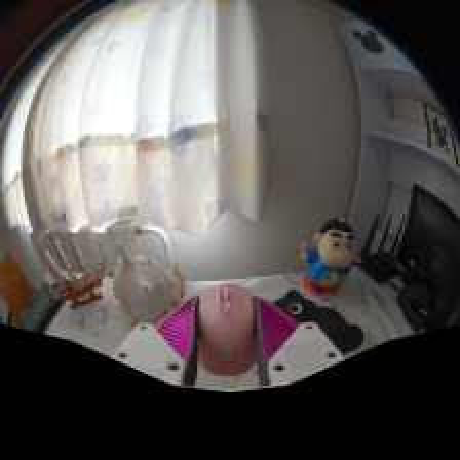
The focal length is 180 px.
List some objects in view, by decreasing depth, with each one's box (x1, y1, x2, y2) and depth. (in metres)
cartoon boy figurine: [302, 218, 355, 294], 0.399 m
large white seashell: [113, 242, 185, 324], 0.315 m
black bear mouse pad: [273, 290, 363, 355], 0.313 m

